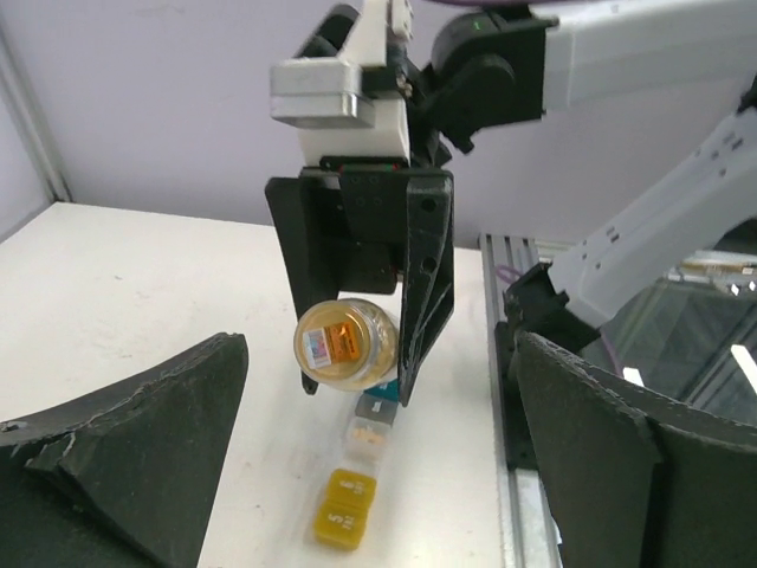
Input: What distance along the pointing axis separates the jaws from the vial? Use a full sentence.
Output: The approach depth from the fingertips to the vial is about 0.041 m.
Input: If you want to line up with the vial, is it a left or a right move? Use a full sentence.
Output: In this image, the vial sits on the gripper's left.
